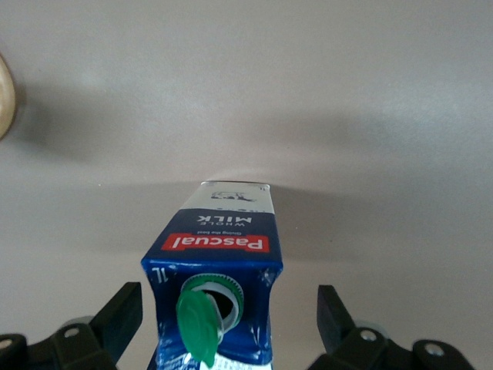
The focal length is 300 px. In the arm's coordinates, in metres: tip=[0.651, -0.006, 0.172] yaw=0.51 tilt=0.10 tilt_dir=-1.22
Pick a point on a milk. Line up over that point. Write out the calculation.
Milk: at (219, 269)
Going straight down, the gripper lands at: (230, 301)
Offset right in the picture ≈ -0.002 m
Offset up in the picture ≈ 0.029 m
Picture right, in the arm's axes = (cos(yaw), sin(yaw)) = (cos(0.51), sin(0.51)) = (0.873, 0.488)
Picture up, in the arm's axes = (-sin(yaw), cos(yaw)) = (-0.488, 0.873)
Move = offset right × picture right + offset up × picture up = -0.002 × (0.873, 0.488) + 0.029 × (-0.488, 0.873) = (-0.016, 0.024) m
Goal = tip + move = (0.651, -0.006) + (-0.016, 0.024) = (0.635, 0.018) m
Distance to move = √((-0.016)² + 0.024²) = 0.029 m
Lined up to begin with (within 0.02 m)? 0.029 ≥ 0.02, so no
